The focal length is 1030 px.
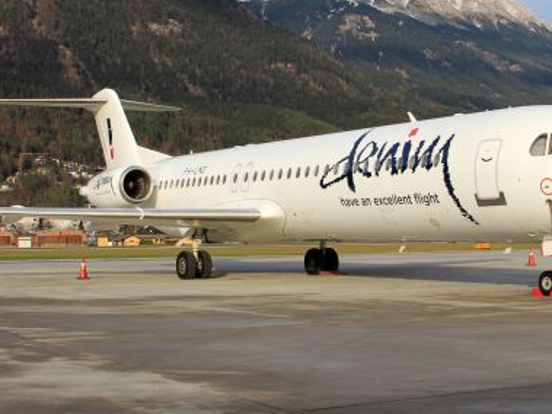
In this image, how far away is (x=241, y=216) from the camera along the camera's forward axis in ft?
90.3

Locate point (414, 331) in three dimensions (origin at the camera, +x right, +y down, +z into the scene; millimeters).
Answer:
(1847, 1663, 13894)

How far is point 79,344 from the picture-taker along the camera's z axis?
12704 millimetres

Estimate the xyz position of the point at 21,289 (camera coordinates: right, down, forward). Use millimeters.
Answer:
(-6080, 1964, 24529)

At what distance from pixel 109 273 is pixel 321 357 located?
22.7m

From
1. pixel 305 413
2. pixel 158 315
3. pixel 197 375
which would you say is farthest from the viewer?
pixel 158 315

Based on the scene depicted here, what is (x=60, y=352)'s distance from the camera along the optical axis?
12.0 metres

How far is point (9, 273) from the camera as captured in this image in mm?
34155

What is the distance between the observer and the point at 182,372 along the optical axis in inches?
405

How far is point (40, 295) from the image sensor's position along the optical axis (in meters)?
22.2

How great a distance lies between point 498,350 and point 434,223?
10.6 metres

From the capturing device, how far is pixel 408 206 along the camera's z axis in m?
22.7

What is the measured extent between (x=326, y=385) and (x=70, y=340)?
16.0 feet

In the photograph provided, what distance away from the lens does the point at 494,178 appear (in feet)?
67.2

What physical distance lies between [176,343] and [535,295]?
967 centimetres

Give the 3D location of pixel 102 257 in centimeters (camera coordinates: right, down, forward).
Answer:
(-880, 255, 5230)

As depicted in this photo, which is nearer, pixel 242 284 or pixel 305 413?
pixel 305 413

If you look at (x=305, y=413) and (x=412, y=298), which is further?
(x=412, y=298)

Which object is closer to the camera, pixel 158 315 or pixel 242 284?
pixel 158 315

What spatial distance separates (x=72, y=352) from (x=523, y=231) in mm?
11053

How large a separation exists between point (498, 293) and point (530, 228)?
1.68 metres

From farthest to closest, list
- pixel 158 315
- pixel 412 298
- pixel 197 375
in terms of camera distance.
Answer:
pixel 412 298 > pixel 158 315 > pixel 197 375

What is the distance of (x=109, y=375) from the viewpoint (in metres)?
10.1
